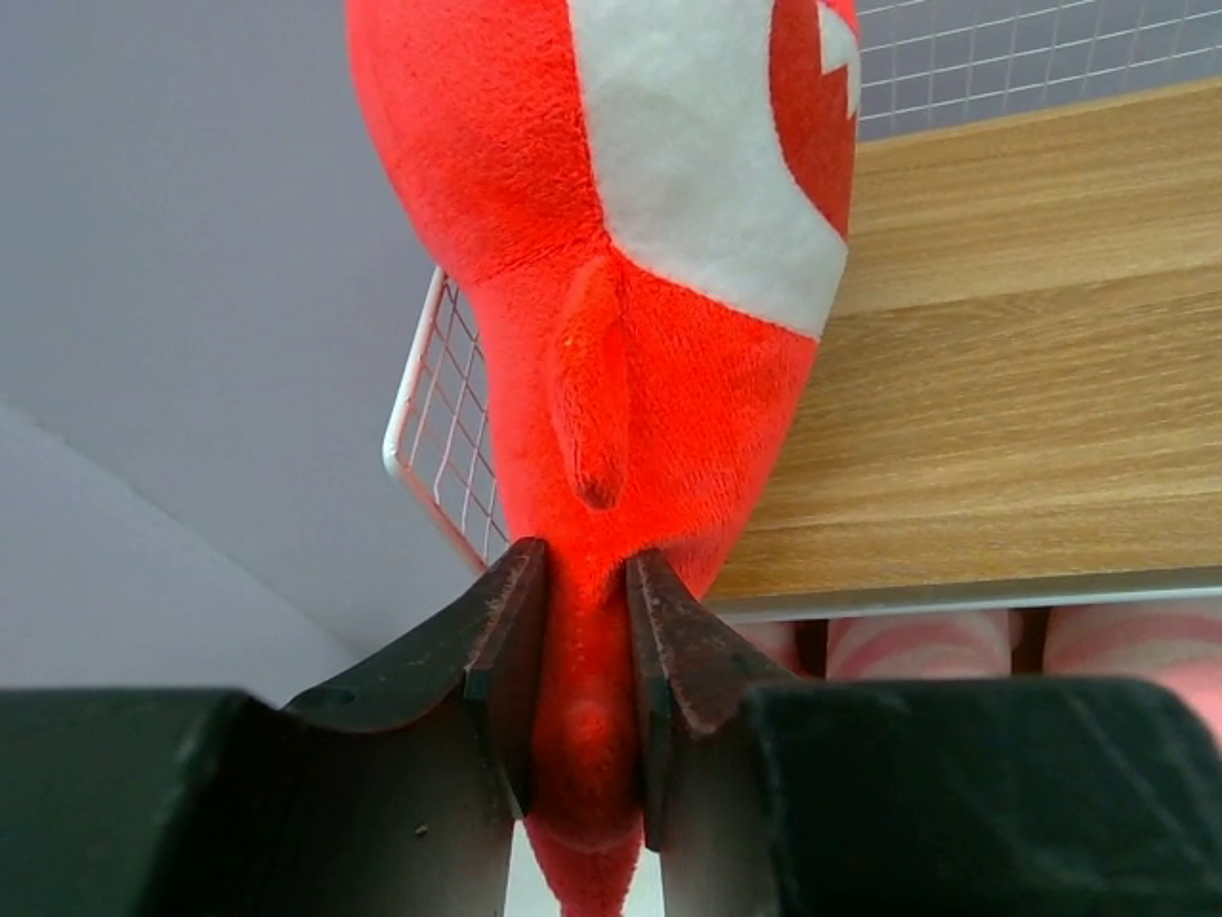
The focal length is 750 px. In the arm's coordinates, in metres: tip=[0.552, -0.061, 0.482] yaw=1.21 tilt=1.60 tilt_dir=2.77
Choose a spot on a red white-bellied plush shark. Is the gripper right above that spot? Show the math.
Red white-bellied plush shark: at (621, 170)
Going straight down, the gripper lands at: (587, 550)
Offset right in the image ~ 0.024 m
Offset up in the image ~ 0.025 m
Image right, in the arm's axes = (cos(yaw), sin(yaw)) = (cos(1.21), sin(1.21)) = (0.353, 0.936)
Image up, in the arm's axes = (-sin(yaw), cos(yaw)) = (-0.936, 0.353)
Move = offset right * image right + offset up * image up = 0.024 * (0.353, 0.936) + 0.025 * (-0.936, 0.353) = (-0.015, 0.031) m
Target = tip + move = (0.552, -0.061) + (-0.015, 0.031) = (0.537, -0.030) m
Length of the move = sqrt((-0.015)**2 + 0.031**2) = 0.034 m
Lined up (within 0.02 m)? 0.034 >= 0.02, so no
